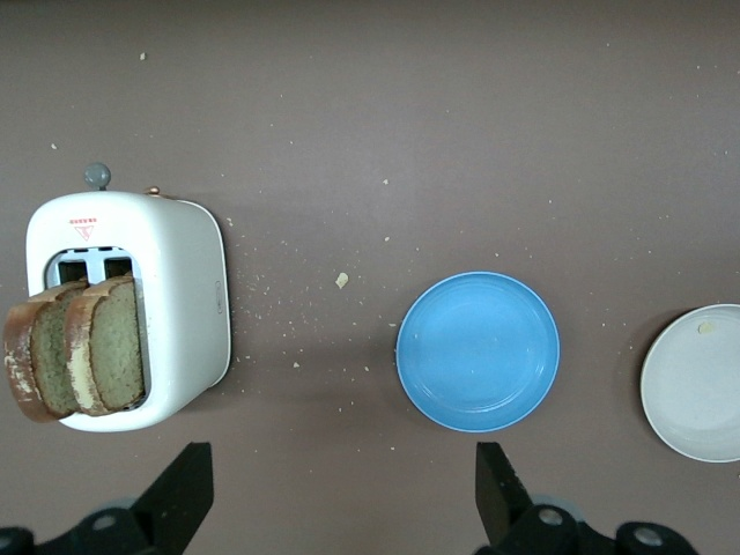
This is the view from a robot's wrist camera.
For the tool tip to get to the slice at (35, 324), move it 24.6 centimeters left, 1.5 centimeters up and 17.3 centimeters forward.
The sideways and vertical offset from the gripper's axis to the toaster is 23.1 centimeters left and 8.4 centimeters up.
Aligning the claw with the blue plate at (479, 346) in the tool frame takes 14.1 centimeters right and 5.2 centimeters down.
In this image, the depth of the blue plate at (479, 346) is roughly 55.8 centimeters.
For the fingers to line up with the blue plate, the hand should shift 14.1 centimeters right.
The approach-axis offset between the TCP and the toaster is 23.7 centimeters.
